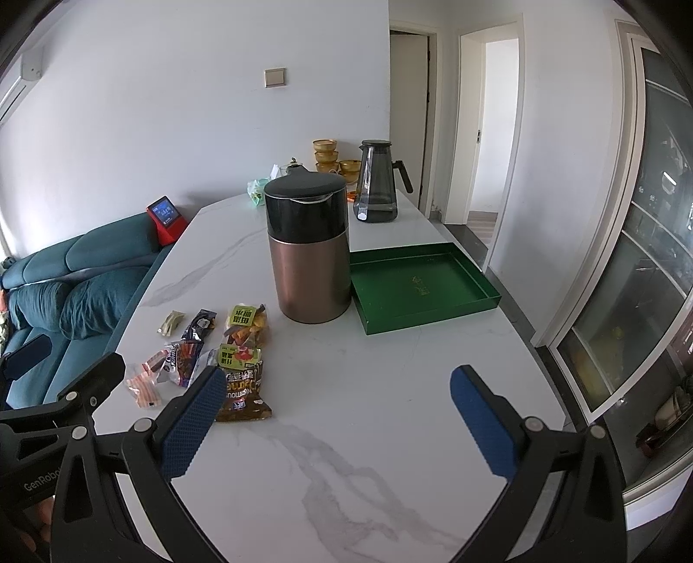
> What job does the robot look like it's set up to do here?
It seems to be set up to sort or move the packaged snacks, perhaps into the green tray.
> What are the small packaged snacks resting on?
The white marble-patterned tabletop
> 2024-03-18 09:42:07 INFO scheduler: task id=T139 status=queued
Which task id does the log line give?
T139
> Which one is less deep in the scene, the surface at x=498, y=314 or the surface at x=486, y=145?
The surface at x=498, y=314
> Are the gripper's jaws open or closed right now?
Open
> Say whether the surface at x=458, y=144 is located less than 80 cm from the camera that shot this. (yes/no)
No
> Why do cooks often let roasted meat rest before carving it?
Resting helps the meat hold on to its juices when it is cut.
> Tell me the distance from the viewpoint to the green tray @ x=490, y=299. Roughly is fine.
Approximately 48 cm
